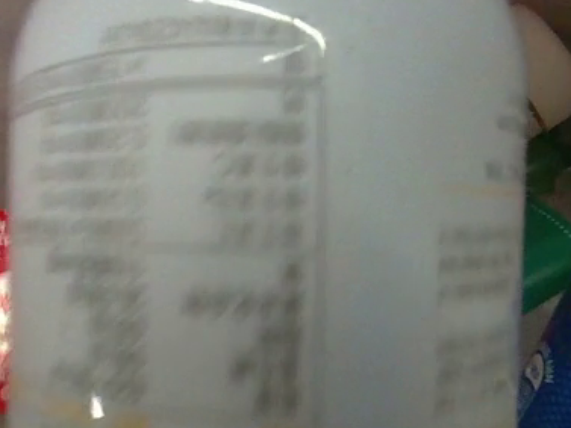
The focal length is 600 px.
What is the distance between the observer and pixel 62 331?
0.063 meters

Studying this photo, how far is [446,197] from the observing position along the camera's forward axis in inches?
2.53

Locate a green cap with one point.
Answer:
(553, 253)

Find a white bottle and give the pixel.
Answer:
(258, 260)

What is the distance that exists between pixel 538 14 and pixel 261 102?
11.7 cm

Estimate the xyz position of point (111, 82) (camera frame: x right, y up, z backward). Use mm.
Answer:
(-18, 14, -61)

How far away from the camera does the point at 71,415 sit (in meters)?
0.061

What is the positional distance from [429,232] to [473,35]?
0.023m

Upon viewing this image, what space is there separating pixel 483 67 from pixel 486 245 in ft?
0.066

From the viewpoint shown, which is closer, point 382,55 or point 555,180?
point 382,55

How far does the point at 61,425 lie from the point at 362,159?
43mm

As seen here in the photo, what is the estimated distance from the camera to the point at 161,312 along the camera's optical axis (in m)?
0.059

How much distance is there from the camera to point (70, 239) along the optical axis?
62mm

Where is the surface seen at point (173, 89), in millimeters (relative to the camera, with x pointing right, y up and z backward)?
(-11, 12, -59)

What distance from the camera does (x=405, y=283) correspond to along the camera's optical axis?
6.1 centimetres

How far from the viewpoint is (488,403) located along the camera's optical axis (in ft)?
0.232

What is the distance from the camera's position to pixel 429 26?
65mm
